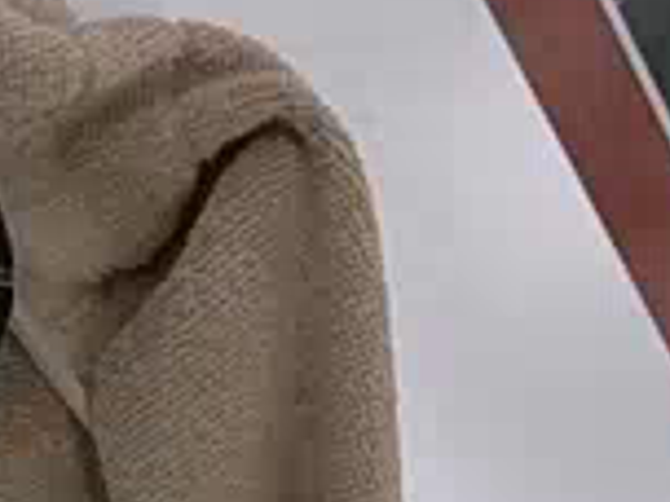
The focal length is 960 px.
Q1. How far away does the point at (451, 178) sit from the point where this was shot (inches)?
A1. 15.8

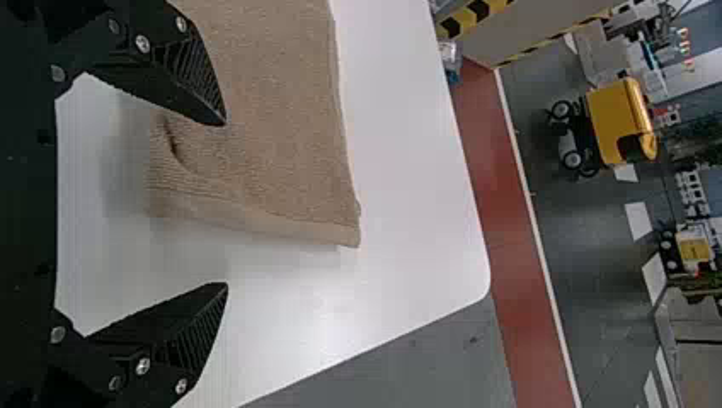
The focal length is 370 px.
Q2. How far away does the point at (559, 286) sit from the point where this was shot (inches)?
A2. 114.9

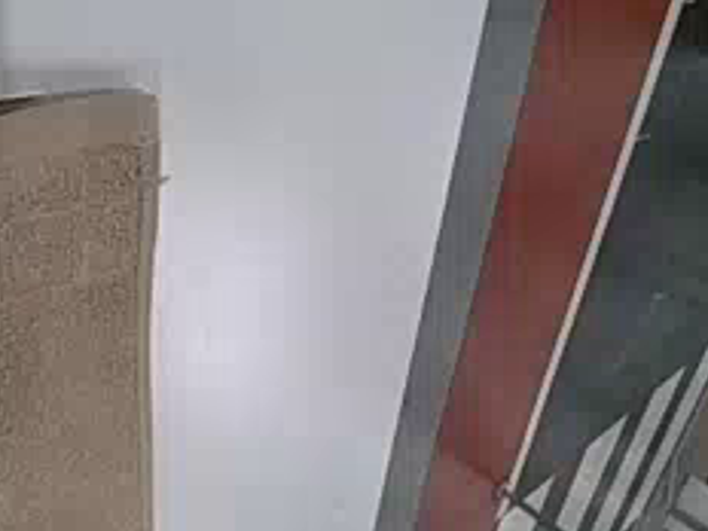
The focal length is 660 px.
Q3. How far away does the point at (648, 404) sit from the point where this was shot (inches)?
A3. 206.2

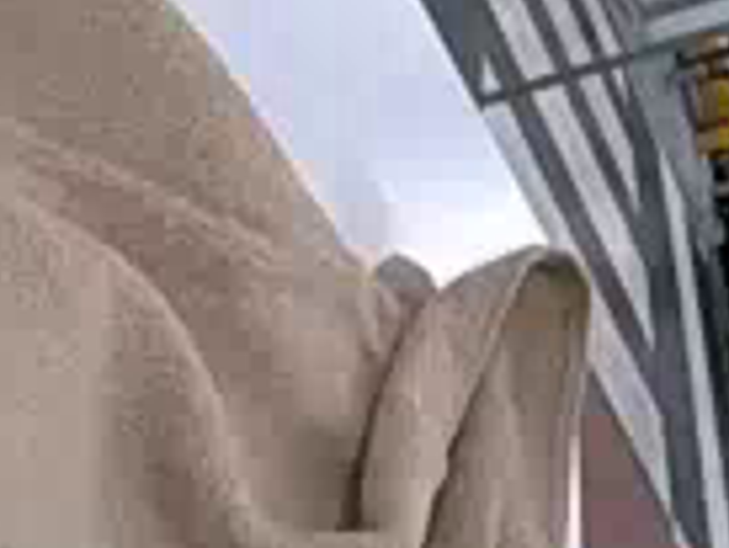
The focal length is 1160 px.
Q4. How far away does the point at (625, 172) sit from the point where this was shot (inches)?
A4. 263.6

